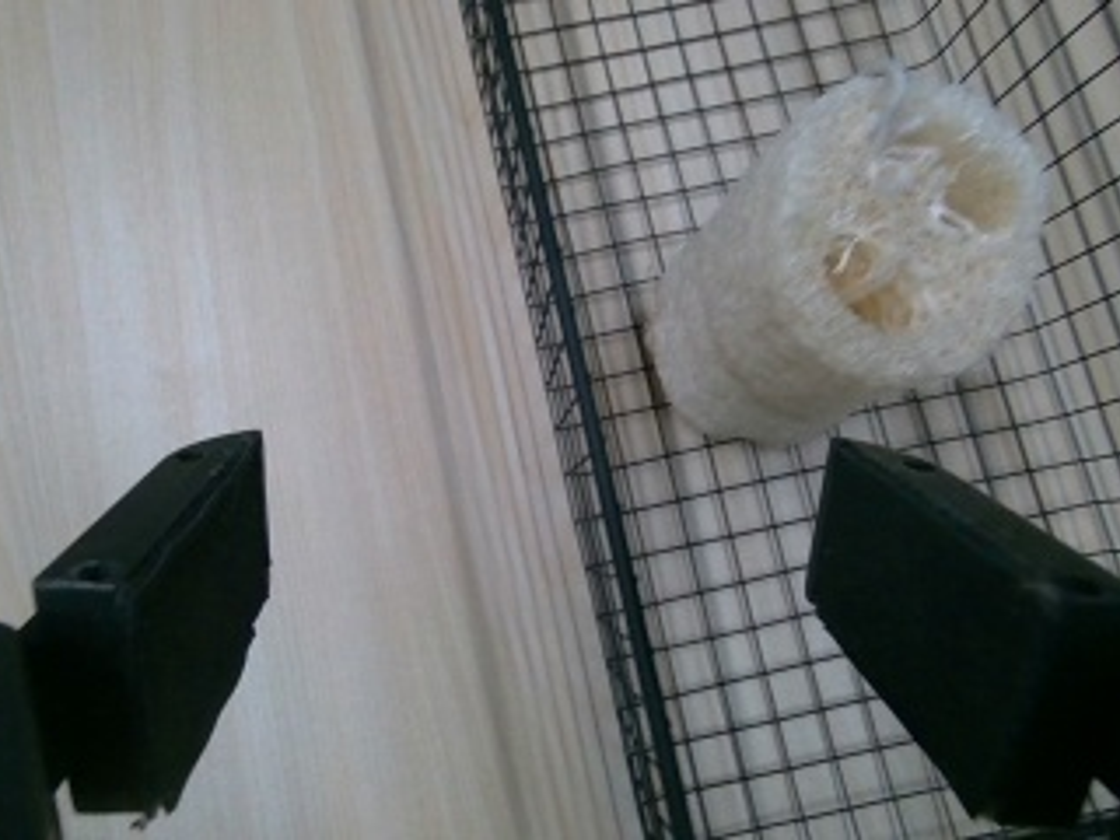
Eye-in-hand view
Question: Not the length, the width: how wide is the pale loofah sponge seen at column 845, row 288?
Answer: 5.7 cm

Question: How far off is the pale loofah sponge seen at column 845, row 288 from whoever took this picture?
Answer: 15.0 cm

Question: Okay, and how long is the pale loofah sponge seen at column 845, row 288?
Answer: 9.4 cm

